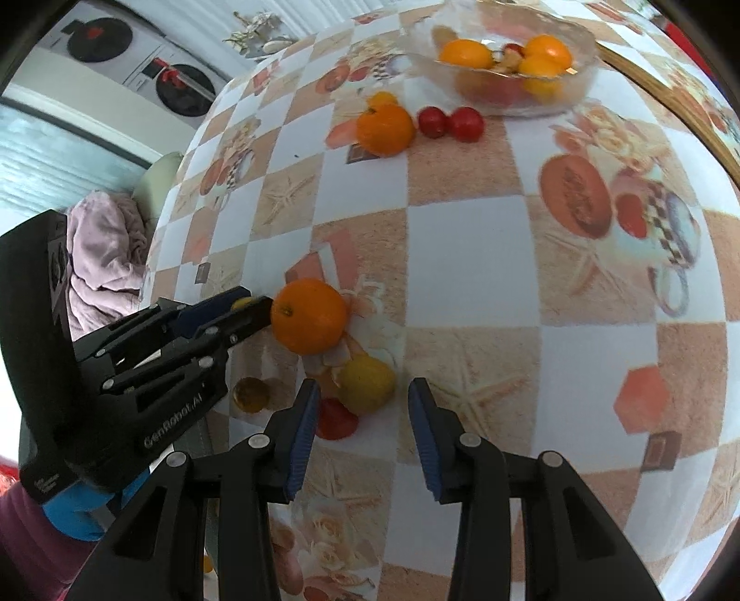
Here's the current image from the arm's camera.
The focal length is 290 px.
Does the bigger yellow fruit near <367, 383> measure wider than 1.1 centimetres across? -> yep
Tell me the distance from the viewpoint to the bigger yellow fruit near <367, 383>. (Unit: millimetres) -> approx. 113 millimetres
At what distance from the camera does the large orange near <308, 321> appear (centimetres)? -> approx. 13.1 centimetres
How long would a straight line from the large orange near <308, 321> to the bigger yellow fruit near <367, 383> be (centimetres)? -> approx. 4.1 centimetres
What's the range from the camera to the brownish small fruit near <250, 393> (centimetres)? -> approx. 15.5 centimetres
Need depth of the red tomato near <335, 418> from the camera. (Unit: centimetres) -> approx. 12.9 centimetres
